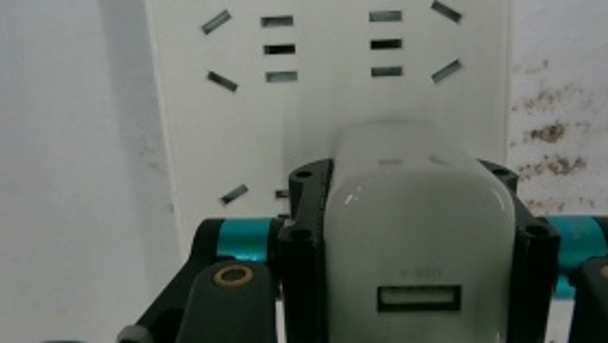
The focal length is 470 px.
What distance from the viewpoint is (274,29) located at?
0.111m

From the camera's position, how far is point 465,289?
0.073m

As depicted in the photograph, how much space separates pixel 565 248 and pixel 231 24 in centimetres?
8.5

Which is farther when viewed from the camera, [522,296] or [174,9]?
[174,9]

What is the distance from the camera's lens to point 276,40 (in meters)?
0.112

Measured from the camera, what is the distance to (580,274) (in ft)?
0.224

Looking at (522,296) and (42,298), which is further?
(42,298)

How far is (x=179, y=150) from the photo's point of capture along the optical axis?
0.120m

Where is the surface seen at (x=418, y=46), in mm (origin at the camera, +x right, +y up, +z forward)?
(27, 29, 109)

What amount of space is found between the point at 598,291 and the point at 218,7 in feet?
0.313

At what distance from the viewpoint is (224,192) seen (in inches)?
4.80

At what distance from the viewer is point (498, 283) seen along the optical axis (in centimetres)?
7.3

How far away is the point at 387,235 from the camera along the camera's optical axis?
72mm

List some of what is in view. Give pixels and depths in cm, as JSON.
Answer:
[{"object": "glossy white charger", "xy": [420, 291], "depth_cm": 7.4}]

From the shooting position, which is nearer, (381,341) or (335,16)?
(381,341)

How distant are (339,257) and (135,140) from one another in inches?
3.85

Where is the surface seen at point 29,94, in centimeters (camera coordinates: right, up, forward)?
(-8.2, 2.3, 15.0)
